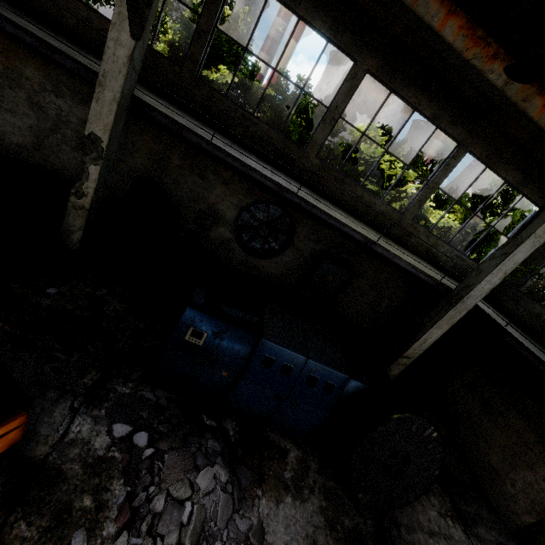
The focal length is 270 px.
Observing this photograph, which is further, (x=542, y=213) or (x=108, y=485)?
(x=542, y=213)

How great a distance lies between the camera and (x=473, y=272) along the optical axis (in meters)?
7.68

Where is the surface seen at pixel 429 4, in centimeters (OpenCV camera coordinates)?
(274, -467, 475)

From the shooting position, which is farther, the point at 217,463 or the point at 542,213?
the point at 542,213

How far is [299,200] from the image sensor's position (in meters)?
6.91

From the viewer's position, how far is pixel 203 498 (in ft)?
13.1

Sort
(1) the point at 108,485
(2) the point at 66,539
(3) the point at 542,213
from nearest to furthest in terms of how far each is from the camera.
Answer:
(2) the point at 66,539 → (1) the point at 108,485 → (3) the point at 542,213

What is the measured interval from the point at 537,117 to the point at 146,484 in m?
9.66

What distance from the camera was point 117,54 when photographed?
5.04 metres

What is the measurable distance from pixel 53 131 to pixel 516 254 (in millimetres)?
13508

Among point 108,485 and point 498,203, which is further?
point 498,203

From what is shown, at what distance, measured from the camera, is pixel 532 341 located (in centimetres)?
806

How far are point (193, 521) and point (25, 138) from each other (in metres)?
11.0

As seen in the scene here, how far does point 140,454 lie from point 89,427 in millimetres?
899

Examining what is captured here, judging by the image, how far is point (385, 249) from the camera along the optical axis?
292 inches

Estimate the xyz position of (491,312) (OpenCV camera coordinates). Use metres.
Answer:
(6.70, 1.24, 8.32)

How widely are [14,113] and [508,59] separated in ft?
40.7

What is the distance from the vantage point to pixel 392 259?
7.68 m

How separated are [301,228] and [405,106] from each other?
76.3 m

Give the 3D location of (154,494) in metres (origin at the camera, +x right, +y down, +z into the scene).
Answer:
(-1.66, 3.11, 3.82)

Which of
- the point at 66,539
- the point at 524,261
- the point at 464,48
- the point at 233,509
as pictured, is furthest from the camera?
the point at 524,261

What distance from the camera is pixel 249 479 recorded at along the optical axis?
15.9 feet

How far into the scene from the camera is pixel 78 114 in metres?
8.07
